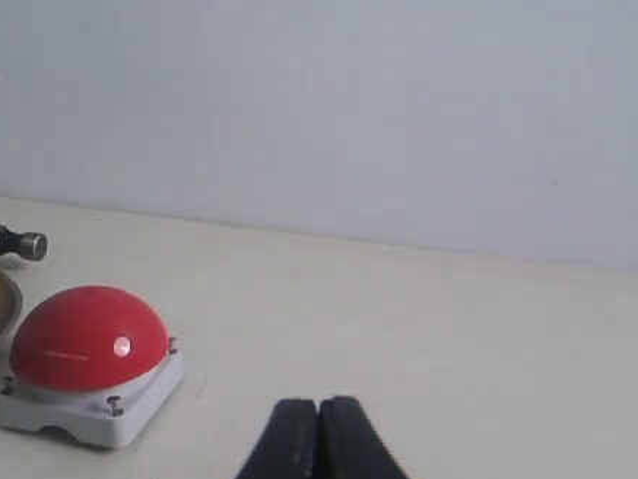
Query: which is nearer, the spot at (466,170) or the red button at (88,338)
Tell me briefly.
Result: The red button at (88,338) is nearer the lens.
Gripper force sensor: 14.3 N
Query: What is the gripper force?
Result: The gripper force is 14.3 N.
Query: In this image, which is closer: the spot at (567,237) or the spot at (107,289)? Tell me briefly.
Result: Looks like the spot at (107,289).
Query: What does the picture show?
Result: A big red button on a white base sits at the left of a pale, mostly empty surface, with a dark gripper at the bottom edge and a plain wall behind.
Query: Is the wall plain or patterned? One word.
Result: Plain
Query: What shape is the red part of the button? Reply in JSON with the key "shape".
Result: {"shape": "dome"}
